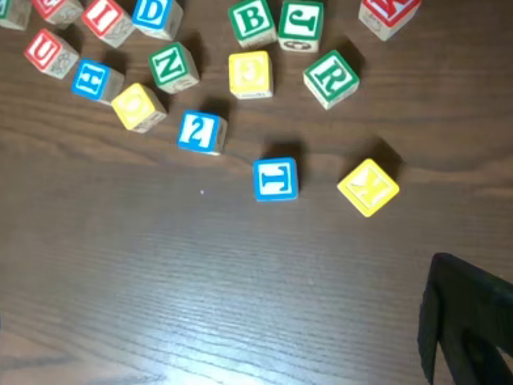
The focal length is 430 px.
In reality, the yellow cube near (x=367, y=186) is 3.0cm wide.
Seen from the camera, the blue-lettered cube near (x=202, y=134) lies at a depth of 33.2cm.
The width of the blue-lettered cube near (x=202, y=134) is 3.6cm.
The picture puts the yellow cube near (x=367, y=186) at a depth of 29.4cm.
